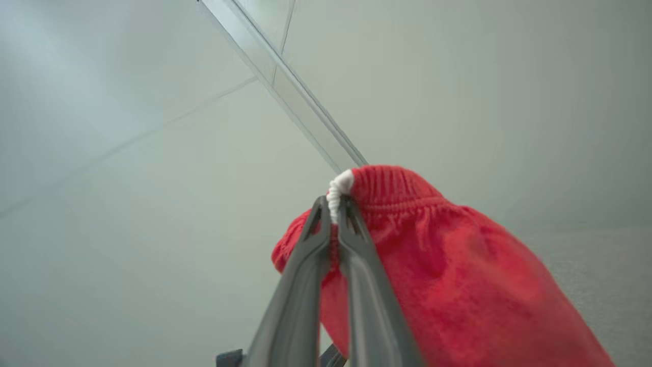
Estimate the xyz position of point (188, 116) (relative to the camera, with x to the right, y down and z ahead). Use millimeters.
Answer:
(-466, -222, 845)

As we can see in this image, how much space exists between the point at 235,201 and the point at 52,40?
770mm

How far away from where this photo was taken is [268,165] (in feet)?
2.965

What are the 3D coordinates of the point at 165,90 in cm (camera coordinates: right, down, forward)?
(-53.8, -30.8, 83.2)

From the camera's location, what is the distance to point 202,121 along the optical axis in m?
0.859

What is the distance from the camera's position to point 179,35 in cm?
86.4

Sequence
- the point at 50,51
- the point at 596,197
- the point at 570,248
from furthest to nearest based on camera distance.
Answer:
the point at 50,51 → the point at 596,197 → the point at 570,248

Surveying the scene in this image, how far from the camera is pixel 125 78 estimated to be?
79.7 cm

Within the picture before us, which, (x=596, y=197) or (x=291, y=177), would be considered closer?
(x=596, y=197)

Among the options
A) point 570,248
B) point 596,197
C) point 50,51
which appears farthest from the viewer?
point 50,51

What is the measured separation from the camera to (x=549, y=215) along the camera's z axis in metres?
0.565

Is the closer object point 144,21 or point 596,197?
point 596,197

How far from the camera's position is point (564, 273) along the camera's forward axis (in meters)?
0.333

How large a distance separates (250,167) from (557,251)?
820 millimetres

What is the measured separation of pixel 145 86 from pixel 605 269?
45.83 inches

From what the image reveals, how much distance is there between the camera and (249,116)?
0.911m

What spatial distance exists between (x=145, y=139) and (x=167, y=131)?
6.9cm

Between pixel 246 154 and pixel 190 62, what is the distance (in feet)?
1.237

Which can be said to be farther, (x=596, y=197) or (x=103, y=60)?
(x=103, y=60)

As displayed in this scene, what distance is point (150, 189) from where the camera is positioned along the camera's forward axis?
77.1 centimetres

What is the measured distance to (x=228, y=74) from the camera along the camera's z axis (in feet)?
2.970

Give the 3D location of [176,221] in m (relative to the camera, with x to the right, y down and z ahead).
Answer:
(-0.467, 0.123, 0.780)

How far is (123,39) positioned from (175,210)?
599mm
